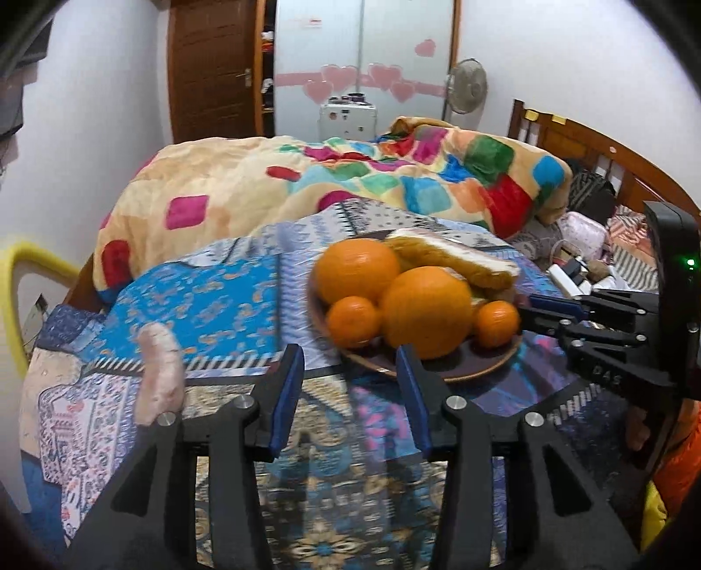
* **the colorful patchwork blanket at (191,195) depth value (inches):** 18.3
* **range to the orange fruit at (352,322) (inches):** 6.5
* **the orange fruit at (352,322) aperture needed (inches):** 1.3
